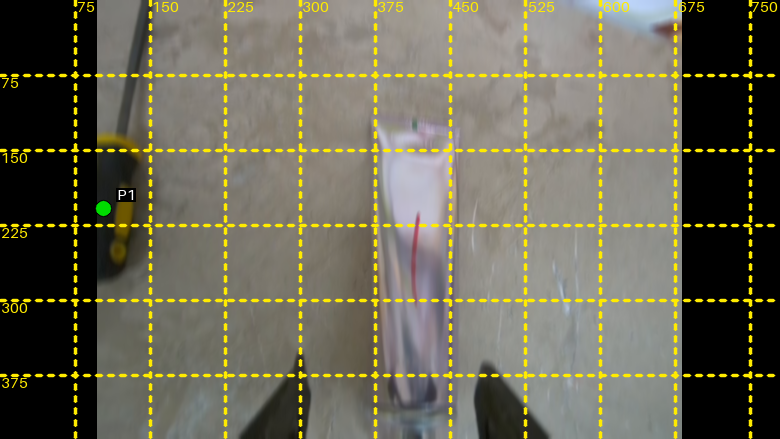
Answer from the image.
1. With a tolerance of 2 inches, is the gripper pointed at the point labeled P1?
nope
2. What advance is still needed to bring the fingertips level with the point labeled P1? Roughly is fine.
2 inches from the fingertips.
